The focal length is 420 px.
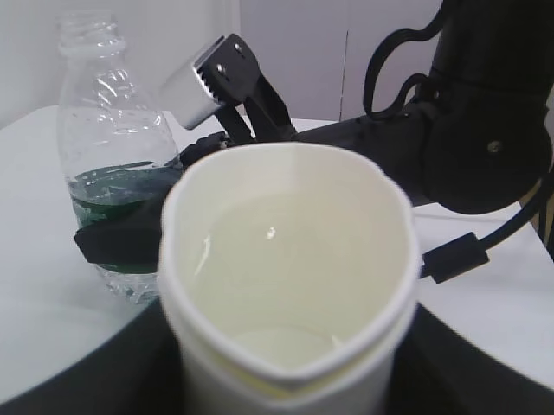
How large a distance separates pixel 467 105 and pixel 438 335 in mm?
159

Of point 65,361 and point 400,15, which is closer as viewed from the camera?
point 65,361

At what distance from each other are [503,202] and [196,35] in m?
1.015

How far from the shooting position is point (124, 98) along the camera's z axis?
0.691ft

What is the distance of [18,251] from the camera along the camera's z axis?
0.319 metres

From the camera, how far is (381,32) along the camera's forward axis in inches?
61.97

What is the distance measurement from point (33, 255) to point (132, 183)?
0.151 m

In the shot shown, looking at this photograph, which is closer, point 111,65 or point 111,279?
point 111,65

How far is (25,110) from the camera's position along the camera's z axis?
57.0 centimetres

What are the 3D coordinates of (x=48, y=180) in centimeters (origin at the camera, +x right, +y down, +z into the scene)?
(-21.8, -1.3, 41.1)

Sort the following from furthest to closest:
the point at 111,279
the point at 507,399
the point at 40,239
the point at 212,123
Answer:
the point at 212,123 → the point at 40,239 → the point at 111,279 → the point at 507,399

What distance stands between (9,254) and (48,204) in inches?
2.70

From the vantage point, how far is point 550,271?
0.979 feet

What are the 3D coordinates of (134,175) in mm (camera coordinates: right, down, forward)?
(-73, -9, 218)

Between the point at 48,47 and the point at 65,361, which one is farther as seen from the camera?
the point at 48,47

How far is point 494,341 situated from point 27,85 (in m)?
0.601

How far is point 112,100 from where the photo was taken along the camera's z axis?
8.21 inches

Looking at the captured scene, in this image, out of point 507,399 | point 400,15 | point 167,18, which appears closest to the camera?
point 507,399

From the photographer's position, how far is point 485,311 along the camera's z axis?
26.7 cm

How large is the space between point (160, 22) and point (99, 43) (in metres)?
0.785

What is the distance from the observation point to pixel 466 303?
0.273 m

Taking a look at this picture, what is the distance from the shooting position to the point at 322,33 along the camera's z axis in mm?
1575

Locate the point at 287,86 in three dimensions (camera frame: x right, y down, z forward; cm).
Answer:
(4.2, -41.9, 167.1)
